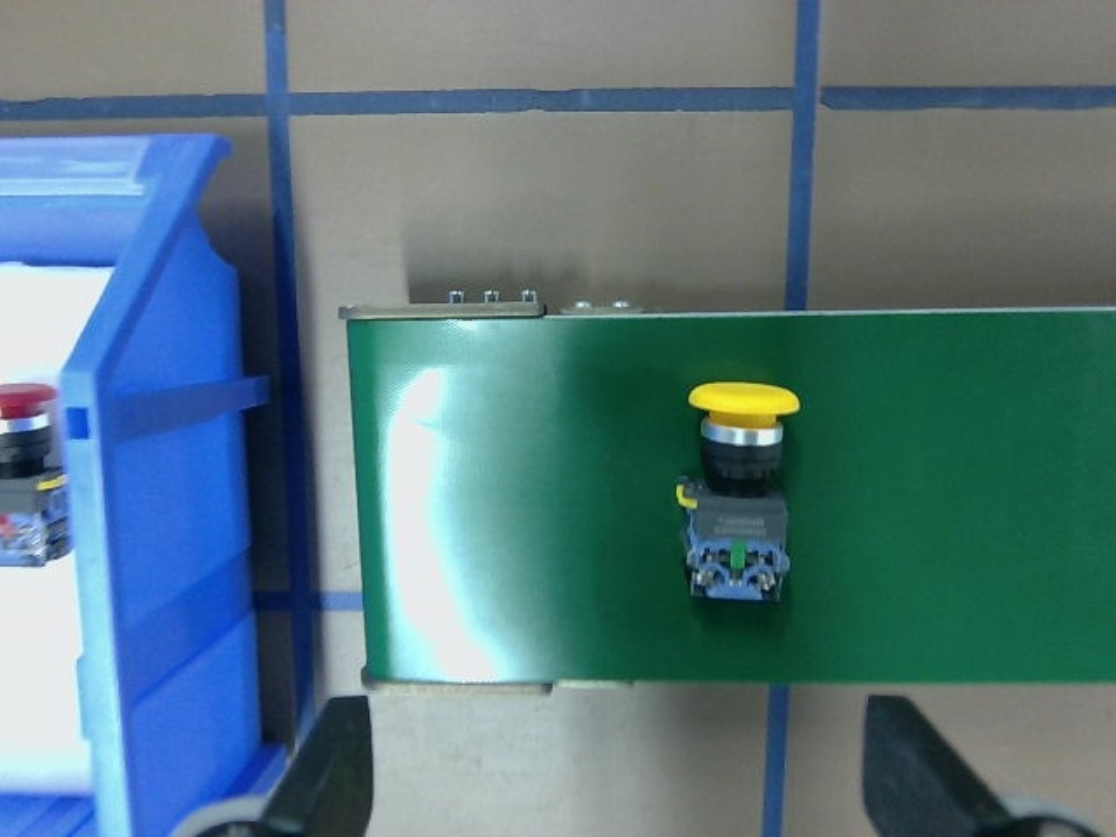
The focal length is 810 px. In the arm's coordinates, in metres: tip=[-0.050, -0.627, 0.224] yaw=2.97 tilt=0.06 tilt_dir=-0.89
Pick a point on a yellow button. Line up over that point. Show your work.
Yellow button: pixel (745, 405)
Spot straight below the gripper: (614, 534)
Offset right in the picture ≈ 0.050 m
Offset up in the picture ≈ 0.051 m
Picture right, in the arm's axes = (cos(yaw), sin(yaw)) = (cos(2.97), sin(2.97)) = (-0.985, 0.171)
Picture up, in the arm's axes = (-sin(yaw), cos(yaw)) = (-0.171, -0.985)
Move = offset right * picture right + offset up * picture up = 0.050 * (-0.985, 0.171) + 0.051 * (-0.171, -0.985) = (-0.058, -0.042) m
Target = tip + move = (-0.050, -0.627) + (-0.058, -0.042) = (-0.108, -0.669) m
Distance to move = sqrt((-0.058)^2 + (-0.042)^2) = 0.072 m
Lined up before the move (within 0.02 m)? 0.072 >= 0.02, so no
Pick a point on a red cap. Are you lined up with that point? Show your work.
Red cap: pixel (21, 400)
Spot straight below the gripper: (614, 534)
Offset right in the picture ≈ -0.248 m
Offset up in the picture ≈ 0.056 m
Picture right, in the arm's axes = (cos(yaw), sin(yaw)) = (cos(2.97), sin(2.97)) = (-0.985, 0.171)
Picture up, in the arm's axes = (-sin(yaw), cos(yaw)) = (-0.171, -0.985)
Move = offset right * picture right + offset up * picture up = -0.248 * (-0.985, 0.171) + 0.056 * (-0.171, -0.985) = (0.235, -0.098) m
Target = tip + move = (-0.050, -0.627) + (0.235, -0.098) = (0.185, -0.725) m
Distance to move = sqrt(0.235^2 + (-0.098)^2) = 0.255 m
Lined up (within 0.02 m)? 0.255 >= 0.02, so no
